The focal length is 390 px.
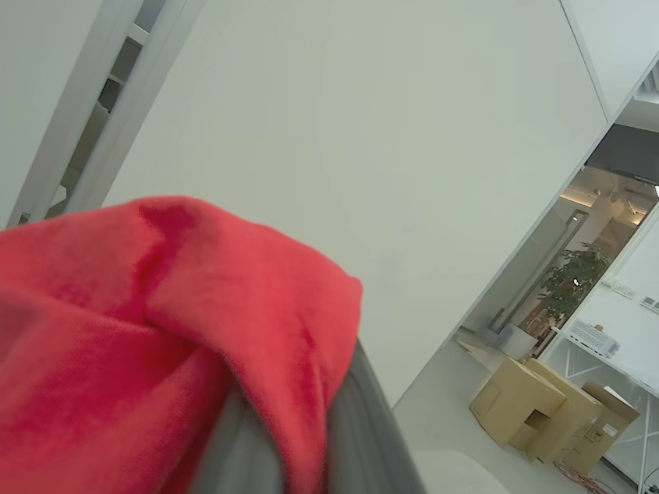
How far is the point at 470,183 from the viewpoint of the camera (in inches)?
31.83

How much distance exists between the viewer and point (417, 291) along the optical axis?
0.881 m

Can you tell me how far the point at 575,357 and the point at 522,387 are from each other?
0.788 metres

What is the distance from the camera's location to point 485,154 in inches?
31.16

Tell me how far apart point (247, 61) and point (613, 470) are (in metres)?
3.177

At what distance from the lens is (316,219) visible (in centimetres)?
66.2

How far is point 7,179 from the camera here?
41.9 cm

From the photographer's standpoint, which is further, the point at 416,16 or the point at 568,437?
the point at 568,437

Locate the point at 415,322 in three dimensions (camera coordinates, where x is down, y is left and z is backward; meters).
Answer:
(0.183, -0.208, -0.934)

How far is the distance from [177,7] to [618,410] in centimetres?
271.7

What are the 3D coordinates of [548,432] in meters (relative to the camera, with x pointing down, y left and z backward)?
(1.019, -1.203, -2.075)

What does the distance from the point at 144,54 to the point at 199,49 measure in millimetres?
65

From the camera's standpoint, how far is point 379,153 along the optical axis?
66.4 centimetres

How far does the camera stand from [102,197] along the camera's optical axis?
1.579ft

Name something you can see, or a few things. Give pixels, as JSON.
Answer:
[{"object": "red garment", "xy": [121, 347]}]

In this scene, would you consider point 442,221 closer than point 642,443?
Yes

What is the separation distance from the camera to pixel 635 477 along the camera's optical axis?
2.305 meters

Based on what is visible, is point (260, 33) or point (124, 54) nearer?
point (124, 54)
